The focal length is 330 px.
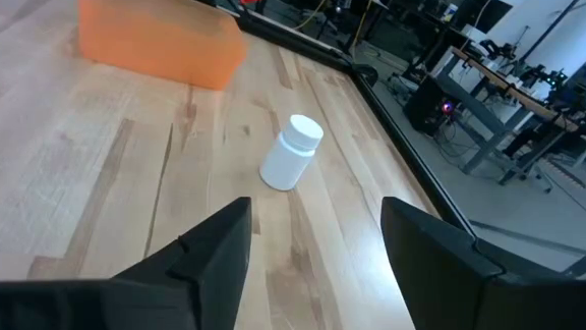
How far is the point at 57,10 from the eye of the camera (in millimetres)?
402

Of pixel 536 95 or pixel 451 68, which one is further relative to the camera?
pixel 451 68

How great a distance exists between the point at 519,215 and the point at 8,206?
11.227 ft

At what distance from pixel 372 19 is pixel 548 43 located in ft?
6.65

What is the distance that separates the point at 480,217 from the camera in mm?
2480

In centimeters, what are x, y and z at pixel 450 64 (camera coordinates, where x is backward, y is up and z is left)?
(-364.8, 111.3, -174.4)

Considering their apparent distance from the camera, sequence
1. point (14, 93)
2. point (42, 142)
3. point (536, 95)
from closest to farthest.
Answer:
point (42, 142)
point (14, 93)
point (536, 95)

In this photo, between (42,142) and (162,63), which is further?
(162,63)

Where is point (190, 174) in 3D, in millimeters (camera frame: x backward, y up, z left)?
(-297, -9, 91)

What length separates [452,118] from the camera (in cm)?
345.8

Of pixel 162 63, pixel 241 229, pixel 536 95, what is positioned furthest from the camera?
pixel 536 95

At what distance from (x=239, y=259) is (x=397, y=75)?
4.34 metres

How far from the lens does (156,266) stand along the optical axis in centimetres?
6.2

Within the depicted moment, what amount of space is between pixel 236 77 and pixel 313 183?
0.712ft

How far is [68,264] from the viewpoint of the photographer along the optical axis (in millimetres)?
195

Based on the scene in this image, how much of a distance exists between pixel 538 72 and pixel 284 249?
3.63m

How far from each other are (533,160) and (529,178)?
0.79 meters

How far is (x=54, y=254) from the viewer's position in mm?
195

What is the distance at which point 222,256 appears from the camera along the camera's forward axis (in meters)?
0.07

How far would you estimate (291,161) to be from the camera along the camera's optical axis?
0.32 meters

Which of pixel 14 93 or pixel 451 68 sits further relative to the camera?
pixel 451 68

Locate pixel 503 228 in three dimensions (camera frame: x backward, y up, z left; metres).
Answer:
(-2.505, -0.481, -1.588)

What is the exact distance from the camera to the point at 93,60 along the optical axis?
35.8 cm
